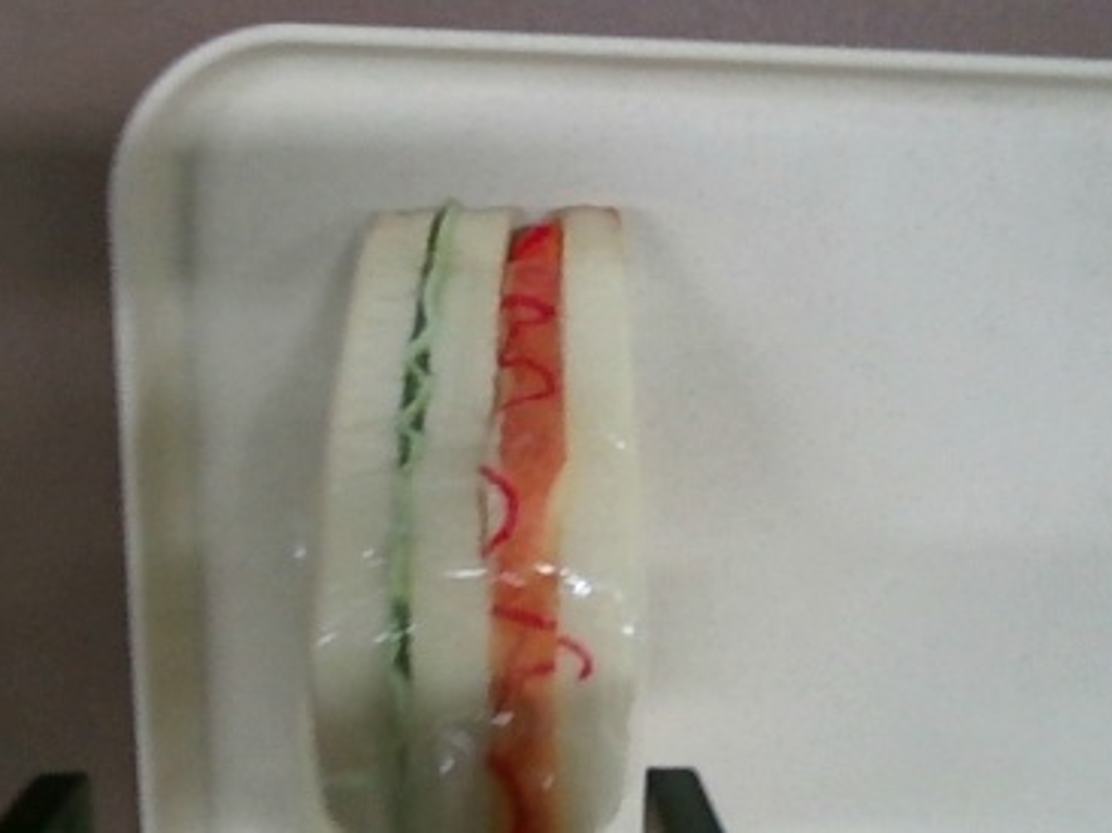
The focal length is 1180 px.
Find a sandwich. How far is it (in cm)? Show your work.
Position in the image: (465, 628)
Endpoints: (314, 624), (641, 638)
Size in pixels = sqrt((641 - 314)^2 + (638 - 624)^2) = 327 px
True size: about 4.6 cm
Distance from the camera = focal length * true size / size in pixels = 1180 * 4.6 / 327 = 16.6 cm
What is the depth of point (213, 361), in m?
0.236
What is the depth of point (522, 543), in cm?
16.5
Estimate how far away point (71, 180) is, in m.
0.231
